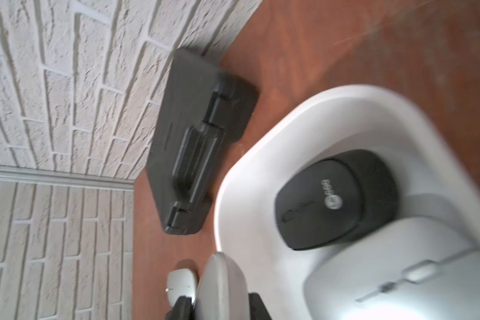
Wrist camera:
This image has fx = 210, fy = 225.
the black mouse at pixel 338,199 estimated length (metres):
0.092
